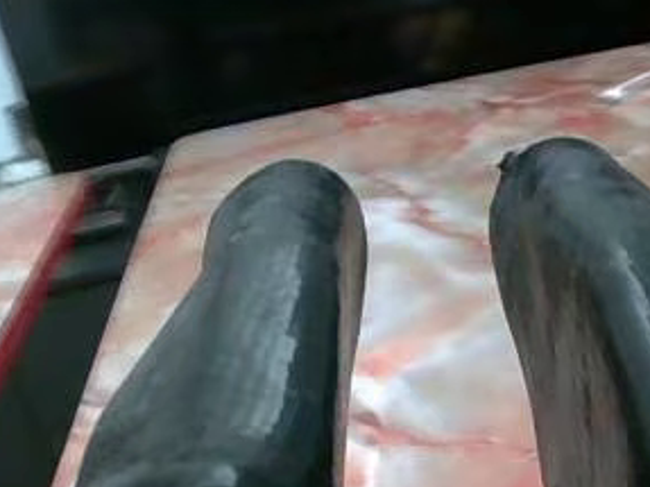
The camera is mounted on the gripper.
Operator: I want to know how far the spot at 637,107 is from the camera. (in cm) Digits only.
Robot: 73.8
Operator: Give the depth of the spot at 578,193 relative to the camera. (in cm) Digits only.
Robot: 8.2
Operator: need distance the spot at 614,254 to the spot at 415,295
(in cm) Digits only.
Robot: 41.0
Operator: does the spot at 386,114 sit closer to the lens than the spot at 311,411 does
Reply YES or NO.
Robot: NO
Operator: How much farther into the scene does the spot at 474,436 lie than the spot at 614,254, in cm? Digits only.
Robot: 28.3
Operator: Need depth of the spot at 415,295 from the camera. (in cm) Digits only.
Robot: 47.9
